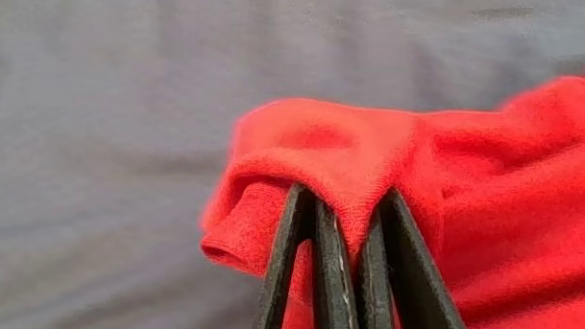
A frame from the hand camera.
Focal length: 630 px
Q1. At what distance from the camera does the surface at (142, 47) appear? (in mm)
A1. 324 mm

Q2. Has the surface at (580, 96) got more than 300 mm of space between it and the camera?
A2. no

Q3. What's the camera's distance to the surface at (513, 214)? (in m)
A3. 0.183 m

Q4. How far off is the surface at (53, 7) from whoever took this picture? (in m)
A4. 0.381 m

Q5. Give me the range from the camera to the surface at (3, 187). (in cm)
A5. 28.5 cm

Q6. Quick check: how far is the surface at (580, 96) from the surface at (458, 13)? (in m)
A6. 0.093 m

